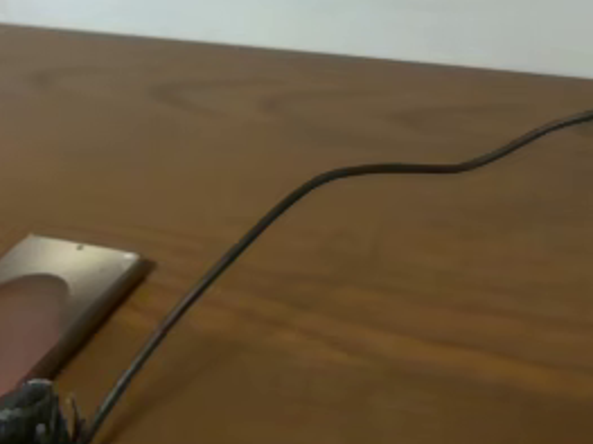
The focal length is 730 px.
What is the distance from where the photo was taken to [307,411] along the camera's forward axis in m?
0.312

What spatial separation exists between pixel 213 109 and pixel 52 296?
0.214m

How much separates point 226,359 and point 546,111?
306mm

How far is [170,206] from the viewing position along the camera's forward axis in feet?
1.454

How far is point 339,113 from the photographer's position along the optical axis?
0.528 m

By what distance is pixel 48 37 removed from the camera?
68.1 cm

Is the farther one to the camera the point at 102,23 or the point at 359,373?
the point at 102,23

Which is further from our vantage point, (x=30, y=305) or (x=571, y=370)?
(x=30, y=305)

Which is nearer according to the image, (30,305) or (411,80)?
(30,305)

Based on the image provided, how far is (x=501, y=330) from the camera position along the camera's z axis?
337 mm

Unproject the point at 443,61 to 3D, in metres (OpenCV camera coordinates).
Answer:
(0.121, -0.132, 0.586)

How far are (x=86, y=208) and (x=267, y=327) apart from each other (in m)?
0.155

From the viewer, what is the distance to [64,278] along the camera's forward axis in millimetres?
385

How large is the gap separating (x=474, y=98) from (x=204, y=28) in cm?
25.6

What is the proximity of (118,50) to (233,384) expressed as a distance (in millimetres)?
406

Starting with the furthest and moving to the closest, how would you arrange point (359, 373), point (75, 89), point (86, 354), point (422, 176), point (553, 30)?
point (75, 89), point (553, 30), point (422, 176), point (86, 354), point (359, 373)

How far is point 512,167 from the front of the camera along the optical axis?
451mm

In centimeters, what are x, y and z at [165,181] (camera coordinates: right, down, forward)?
(-7.8, -2.6, 46.7)

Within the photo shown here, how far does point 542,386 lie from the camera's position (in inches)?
12.12

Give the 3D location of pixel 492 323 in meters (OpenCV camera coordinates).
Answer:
(0.094, 0.048, 0.342)

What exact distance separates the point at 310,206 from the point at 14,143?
0.219 metres

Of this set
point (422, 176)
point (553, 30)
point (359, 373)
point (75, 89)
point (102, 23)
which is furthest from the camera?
point (102, 23)

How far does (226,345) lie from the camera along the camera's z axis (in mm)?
347
